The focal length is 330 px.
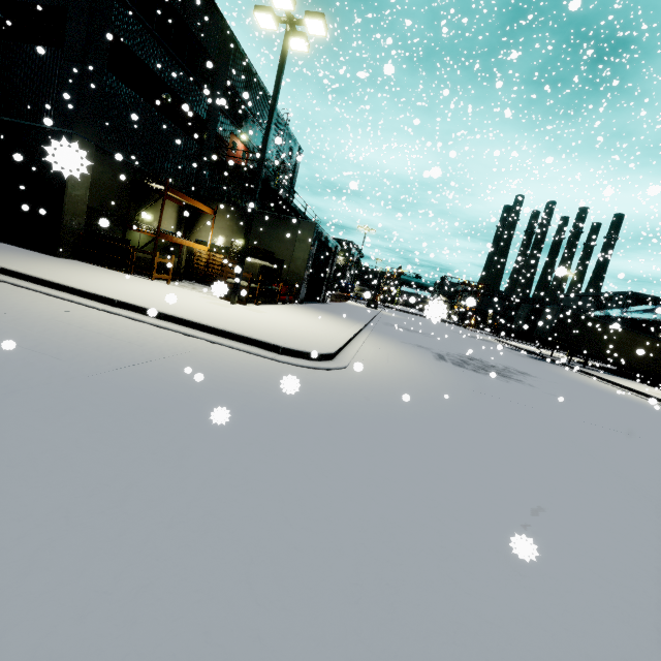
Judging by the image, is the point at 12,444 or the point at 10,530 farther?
the point at 12,444

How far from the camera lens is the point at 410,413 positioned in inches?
225

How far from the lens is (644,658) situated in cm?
210

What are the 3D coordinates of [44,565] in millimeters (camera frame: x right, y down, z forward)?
(-1526, 1256, 1767)

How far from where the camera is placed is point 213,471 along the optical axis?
9.43 feet

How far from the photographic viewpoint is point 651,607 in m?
2.55

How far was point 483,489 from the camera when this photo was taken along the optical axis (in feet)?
12.3

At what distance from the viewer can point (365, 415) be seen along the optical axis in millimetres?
5113

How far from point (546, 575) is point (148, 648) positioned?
111 inches

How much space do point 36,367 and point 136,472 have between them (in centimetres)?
253

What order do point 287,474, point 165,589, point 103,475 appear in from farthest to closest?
1. point 287,474
2. point 103,475
3. point 165,589

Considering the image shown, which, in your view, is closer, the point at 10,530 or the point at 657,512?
the point at 10,530

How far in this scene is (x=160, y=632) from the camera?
1.59 m

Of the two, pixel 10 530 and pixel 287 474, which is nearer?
pixel 10 530

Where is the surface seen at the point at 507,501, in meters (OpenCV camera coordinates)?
(1.93, 1.86, 3.60)

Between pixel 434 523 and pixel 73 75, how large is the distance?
1836 centimetres

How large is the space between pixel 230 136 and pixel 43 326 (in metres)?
22.0

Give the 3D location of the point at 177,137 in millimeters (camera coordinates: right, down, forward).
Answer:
(-8469, -10636, 18250)

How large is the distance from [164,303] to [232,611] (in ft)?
28.5

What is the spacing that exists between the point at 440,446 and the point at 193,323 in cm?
588

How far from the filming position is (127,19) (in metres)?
13.9

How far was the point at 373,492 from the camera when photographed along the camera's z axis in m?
3.17

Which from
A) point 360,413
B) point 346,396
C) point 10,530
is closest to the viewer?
point 10,530
